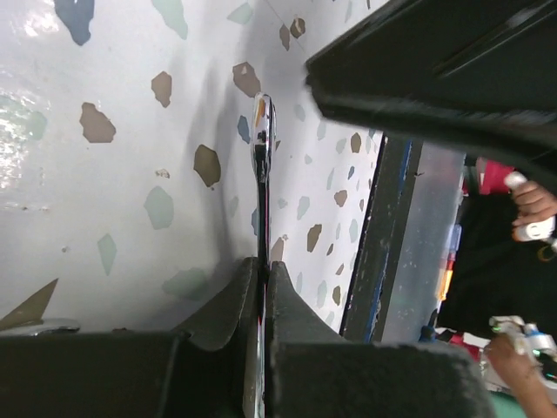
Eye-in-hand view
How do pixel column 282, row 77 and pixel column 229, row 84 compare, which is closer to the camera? pixel column 229, row 84
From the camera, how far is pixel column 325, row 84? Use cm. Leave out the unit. 9.6
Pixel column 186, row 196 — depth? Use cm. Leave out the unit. 11.9
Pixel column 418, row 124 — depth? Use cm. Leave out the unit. 11.2
